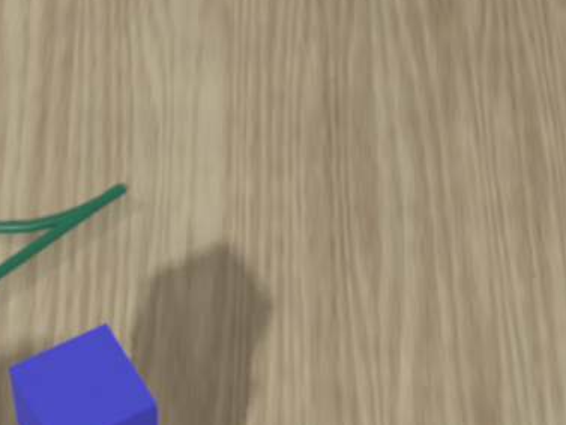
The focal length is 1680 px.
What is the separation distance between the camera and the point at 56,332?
630mm

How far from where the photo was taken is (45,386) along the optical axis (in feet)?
1.468

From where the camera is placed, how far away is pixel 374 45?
28.60 inches

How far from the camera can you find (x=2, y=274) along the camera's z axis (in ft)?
2.103

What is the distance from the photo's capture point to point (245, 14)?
2.411 feet

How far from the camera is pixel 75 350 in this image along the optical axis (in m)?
0.455

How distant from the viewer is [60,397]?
44.6 cm

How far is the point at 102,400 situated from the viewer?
0.446 metres
